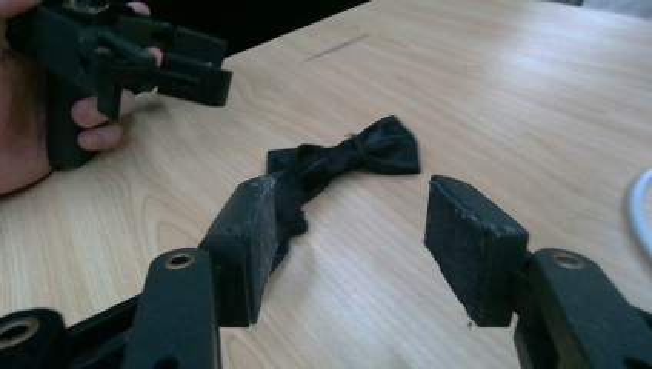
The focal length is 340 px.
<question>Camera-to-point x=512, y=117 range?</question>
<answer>Roughly 0.241 m</answer>
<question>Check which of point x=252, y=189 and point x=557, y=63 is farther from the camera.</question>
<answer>Point x=557, y=63</answer>
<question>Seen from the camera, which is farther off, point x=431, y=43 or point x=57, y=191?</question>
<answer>Point x=431, y=43</answer>
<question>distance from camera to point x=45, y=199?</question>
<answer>Roughly 0.227 m</answer>
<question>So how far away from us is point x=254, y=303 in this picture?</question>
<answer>Roughly 0.076 m</answer>
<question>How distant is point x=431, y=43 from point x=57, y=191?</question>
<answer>Roughly 0.342 m</answer>
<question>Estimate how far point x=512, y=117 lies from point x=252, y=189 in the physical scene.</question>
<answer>Roughly 0.221 m</answer>
